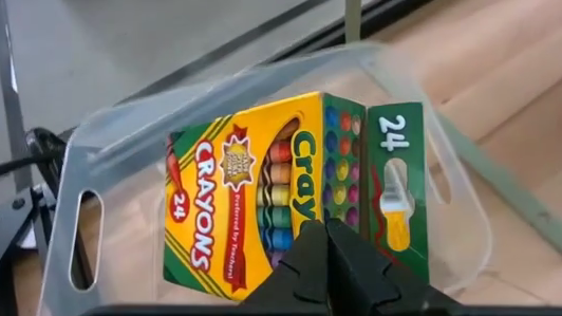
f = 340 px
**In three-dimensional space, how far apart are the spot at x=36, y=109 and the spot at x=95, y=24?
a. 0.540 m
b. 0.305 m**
a

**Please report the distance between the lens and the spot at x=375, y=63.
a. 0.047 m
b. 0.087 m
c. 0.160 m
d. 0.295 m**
d

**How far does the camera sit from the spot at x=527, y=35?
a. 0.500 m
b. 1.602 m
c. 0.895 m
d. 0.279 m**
d

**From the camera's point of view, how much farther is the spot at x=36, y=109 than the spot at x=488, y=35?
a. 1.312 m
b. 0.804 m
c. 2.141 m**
a

